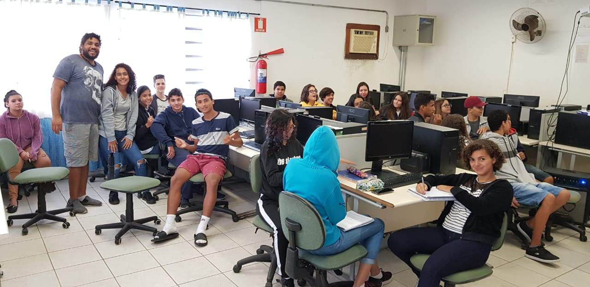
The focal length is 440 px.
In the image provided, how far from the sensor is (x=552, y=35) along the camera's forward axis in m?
6.27

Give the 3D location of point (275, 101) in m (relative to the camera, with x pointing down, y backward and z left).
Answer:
(-0.49, -5.16, 0.23)

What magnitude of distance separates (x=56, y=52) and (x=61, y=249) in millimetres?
2556

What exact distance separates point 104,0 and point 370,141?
3756 mm

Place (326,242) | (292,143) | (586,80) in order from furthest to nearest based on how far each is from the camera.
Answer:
(586,80) → (292,143) → (326,242)

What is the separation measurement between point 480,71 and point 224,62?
4.18 m

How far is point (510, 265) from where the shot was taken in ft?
10.8

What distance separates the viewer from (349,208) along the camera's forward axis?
308cm

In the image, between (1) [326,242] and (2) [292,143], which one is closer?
(1) [326,242]

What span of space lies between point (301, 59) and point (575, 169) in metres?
3.98

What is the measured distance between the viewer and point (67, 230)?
3.72m

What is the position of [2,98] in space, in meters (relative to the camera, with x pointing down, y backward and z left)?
(-0.47, -4.68, 3.12)

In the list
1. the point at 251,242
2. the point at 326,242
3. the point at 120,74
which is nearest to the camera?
the point at 326,242

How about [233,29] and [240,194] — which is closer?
[240,194]

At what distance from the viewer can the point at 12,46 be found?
185 inches

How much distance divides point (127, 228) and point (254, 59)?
11.4 feet

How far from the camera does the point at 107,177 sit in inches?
187

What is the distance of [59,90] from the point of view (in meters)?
3.91

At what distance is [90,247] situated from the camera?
339 centimetres

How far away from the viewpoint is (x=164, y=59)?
5590mm

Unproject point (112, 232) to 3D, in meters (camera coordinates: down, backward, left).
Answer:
(0.75, -3.70, 1.53)

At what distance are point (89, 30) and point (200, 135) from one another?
2.21 metres

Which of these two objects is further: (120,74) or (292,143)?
(120,74)
